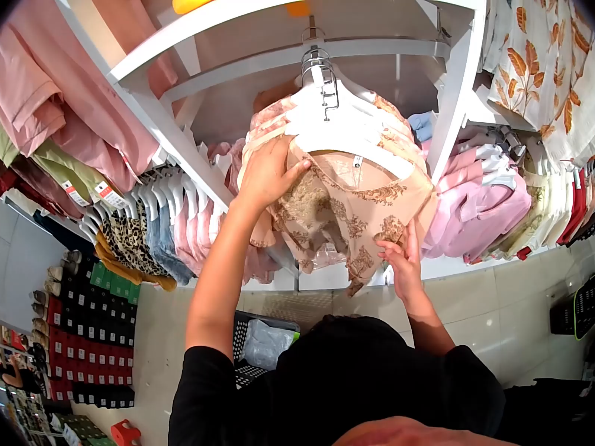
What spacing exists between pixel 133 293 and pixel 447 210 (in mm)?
2283

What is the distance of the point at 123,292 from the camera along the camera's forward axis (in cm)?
153.3

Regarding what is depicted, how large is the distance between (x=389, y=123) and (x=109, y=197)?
2.037ft

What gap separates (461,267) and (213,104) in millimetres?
1547

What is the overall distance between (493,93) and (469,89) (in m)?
0.045

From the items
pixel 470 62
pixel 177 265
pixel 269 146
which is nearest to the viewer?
pixel 470 62

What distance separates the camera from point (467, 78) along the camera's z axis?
224 millimetres

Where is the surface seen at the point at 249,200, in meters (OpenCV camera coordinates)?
(-0.078, -0.037, 0.363)

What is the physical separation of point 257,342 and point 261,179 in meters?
1.216

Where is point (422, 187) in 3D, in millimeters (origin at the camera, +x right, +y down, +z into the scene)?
(227, -64, 370)

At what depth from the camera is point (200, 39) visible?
448 mm

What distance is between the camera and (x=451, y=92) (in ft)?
0.928

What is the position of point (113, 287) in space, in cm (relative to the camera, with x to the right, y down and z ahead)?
(-154.8, 55.9, 141.0)

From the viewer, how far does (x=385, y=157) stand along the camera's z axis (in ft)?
1.193

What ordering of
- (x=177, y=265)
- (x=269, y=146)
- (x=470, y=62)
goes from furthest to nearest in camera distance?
1. (x=177, y=265)
2. (x=269, y=146)
3. (x=470, y=62)

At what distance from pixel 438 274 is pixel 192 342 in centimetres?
142.8

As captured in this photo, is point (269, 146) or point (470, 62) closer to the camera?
point (470, 62)

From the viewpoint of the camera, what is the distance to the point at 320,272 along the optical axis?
1374 millimetres

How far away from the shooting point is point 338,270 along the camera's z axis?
136.7cm

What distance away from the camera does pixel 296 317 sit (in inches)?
54.57

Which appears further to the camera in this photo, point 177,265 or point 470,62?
point 177,265

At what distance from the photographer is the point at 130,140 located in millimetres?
327
